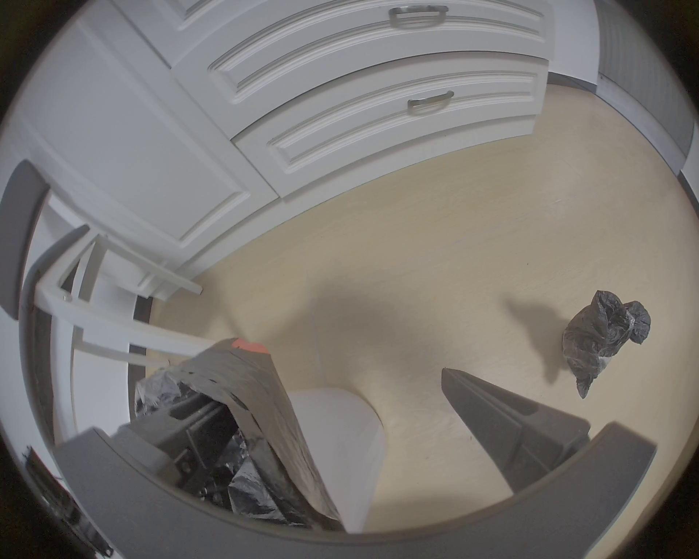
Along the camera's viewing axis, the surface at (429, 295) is 31.4 centimeters out.
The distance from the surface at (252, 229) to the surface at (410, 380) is 53.9 centimeters.
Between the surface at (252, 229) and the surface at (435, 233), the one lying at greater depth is the surface at (252, 229).
